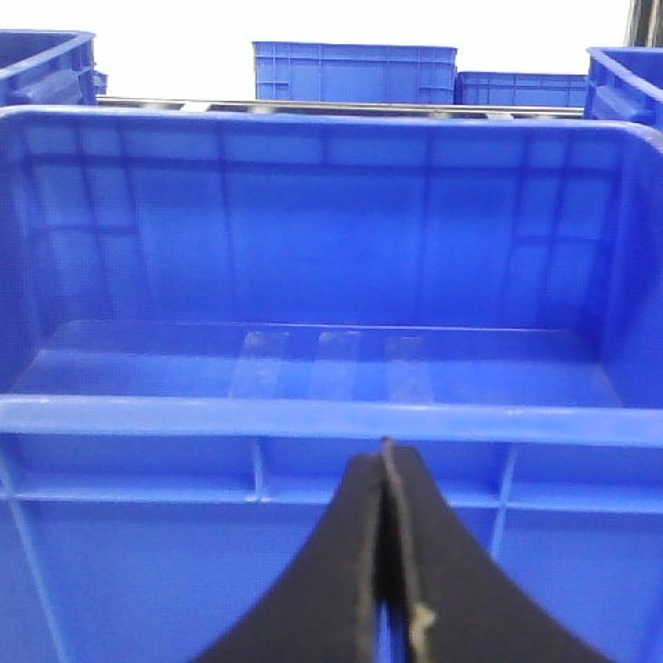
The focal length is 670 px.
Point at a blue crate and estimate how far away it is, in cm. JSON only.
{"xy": [300, 72], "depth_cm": 123.2}
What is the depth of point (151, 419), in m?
0.173
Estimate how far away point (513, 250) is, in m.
0.467
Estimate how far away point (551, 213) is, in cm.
45.5
